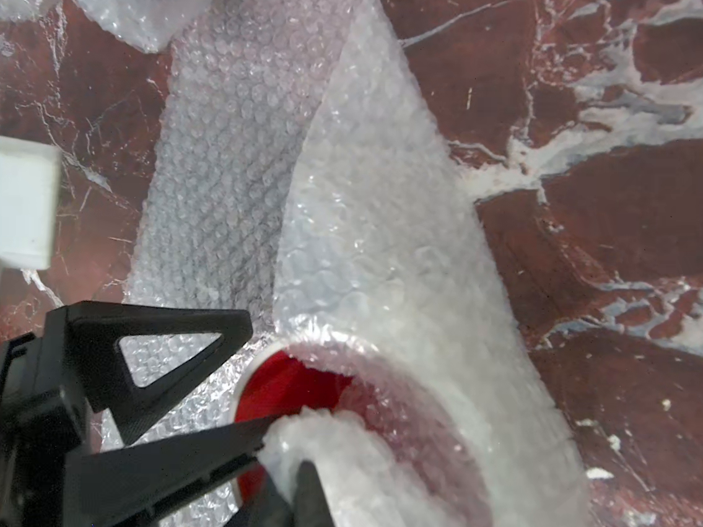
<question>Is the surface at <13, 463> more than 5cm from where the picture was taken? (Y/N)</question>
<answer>Y.</answer>
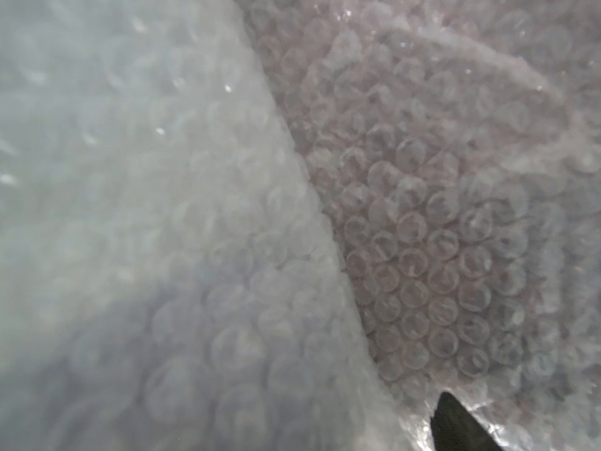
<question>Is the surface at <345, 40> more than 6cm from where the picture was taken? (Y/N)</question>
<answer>Y.</answer>
